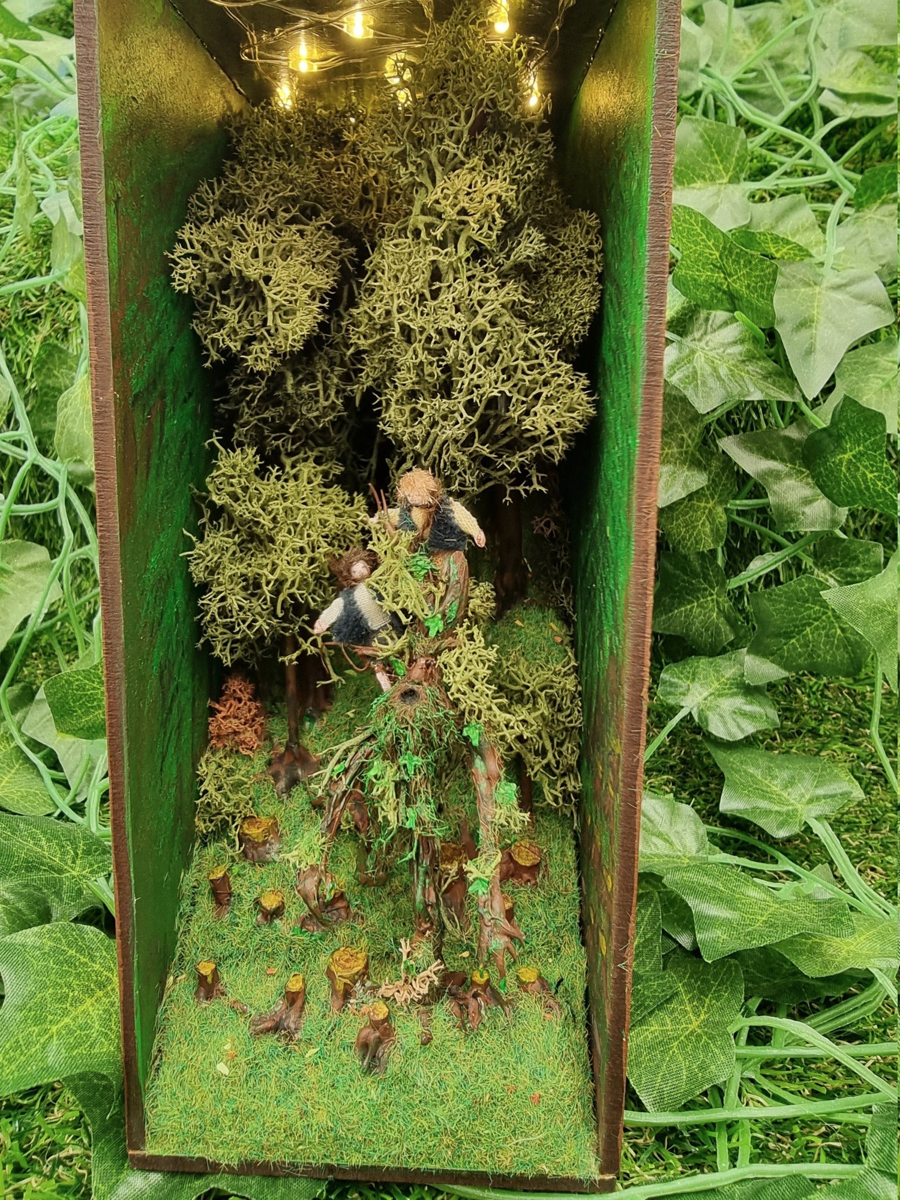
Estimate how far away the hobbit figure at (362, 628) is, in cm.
23.5
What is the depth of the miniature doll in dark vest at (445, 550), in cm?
22.4
